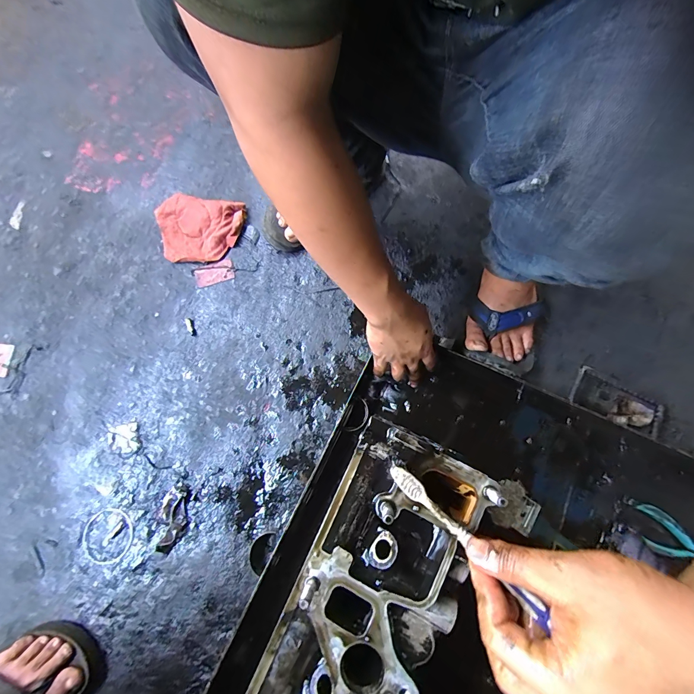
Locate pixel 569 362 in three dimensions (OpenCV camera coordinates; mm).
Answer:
(359, 25, 548)

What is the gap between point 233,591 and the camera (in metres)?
0.493

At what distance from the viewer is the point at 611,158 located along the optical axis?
15.8 centimetres

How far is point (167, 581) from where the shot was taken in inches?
19.68

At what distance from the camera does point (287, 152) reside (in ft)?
0.801

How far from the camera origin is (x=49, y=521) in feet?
1.726

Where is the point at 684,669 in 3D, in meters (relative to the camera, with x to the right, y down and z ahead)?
(0.158, 0.151, 0.158)

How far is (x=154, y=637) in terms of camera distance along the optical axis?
482 mm

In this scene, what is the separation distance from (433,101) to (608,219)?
0.246 metres

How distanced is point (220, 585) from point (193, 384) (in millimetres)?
306

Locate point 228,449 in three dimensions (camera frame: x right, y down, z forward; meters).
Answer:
(-0.191, 0.165, 0.544)

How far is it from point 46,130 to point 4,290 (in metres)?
0.394

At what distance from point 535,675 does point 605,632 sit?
0.045 metres

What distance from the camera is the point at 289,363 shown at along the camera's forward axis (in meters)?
0.574

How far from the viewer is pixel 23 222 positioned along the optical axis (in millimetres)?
669

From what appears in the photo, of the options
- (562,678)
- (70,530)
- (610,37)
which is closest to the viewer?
(610,37)

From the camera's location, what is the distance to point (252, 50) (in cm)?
19.7

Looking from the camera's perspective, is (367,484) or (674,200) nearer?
(674,200)

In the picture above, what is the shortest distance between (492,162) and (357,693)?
380 mm

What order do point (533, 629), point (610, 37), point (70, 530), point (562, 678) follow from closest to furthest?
1. point (610, 37)
2. point (562, 678)
3. point (533, 629)
4. point (70, 530)

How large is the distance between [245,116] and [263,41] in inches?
1.88

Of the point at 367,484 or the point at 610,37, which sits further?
the point at 367,484
